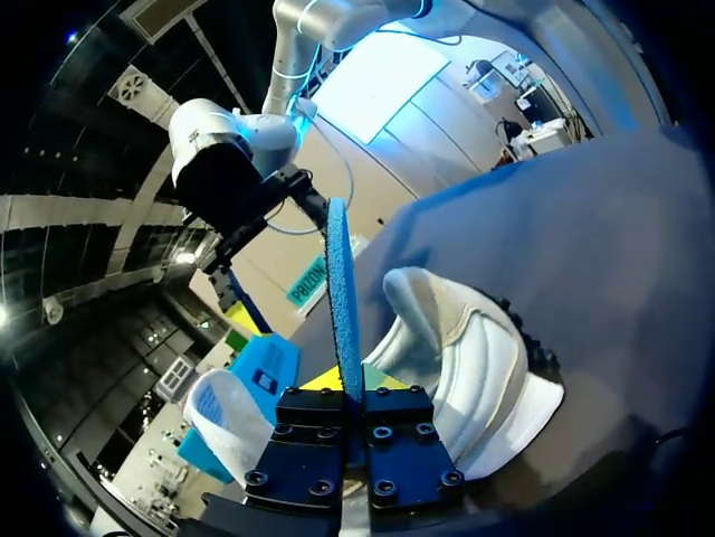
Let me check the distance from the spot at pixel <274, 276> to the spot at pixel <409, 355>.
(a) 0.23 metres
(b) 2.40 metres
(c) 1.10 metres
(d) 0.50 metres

(b) 2.40 metres

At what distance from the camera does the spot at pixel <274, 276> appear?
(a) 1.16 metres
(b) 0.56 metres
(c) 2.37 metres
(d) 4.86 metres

(c) 2.37 metres

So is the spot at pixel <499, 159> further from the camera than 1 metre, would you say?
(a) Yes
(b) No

(a) Yes

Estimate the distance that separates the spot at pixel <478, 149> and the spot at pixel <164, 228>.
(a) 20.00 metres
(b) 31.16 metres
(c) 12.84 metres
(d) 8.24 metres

(d) 8.24 metres

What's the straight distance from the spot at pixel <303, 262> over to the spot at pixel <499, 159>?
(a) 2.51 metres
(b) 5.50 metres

(a) 2.51 metres

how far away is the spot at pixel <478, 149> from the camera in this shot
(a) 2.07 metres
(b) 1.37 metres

(a) 2.07 metres

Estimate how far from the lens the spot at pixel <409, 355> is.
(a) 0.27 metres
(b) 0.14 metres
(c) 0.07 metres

(b) 0.14 metres

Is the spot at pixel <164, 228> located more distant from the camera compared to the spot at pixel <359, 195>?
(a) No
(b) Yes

(b) Yes

